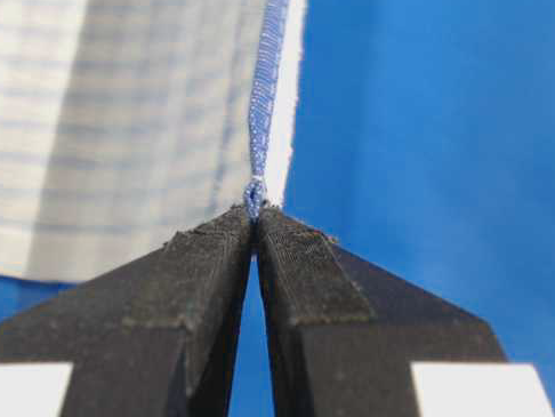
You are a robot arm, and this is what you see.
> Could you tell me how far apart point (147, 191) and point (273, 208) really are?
110 mm.
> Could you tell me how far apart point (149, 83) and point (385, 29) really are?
94 mm.
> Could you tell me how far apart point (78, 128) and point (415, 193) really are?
127 mm.
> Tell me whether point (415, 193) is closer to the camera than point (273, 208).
No.
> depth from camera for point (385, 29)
285 mm.
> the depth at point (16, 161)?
264 mm.
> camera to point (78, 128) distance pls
269 mm.
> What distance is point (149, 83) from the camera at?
274 mm.
